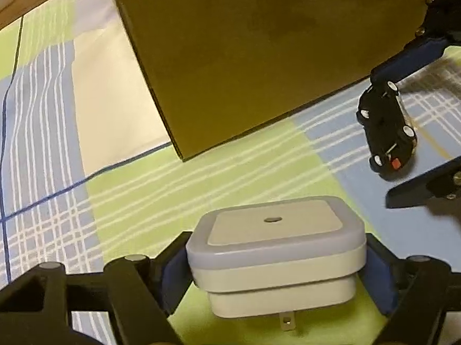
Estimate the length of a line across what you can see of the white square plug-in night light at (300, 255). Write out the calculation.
True size ≈ 5.6 cm
Edges: (190, 270), (367, 247)
Size in the image = √((367 - 190)² + (270 - 247)²) = 178 px
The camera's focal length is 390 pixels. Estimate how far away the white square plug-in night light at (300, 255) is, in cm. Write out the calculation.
Depth = focal length × true size / size in the image = 390 × 5.6 / 178 = 12.3 cm
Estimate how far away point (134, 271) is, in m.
0.094
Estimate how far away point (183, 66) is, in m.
0.190
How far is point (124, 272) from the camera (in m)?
0.093
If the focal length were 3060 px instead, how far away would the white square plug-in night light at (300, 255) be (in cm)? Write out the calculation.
Depth = focal length × true size / size in the image = 3060 × 5.6 / 178 = 96.3 cm
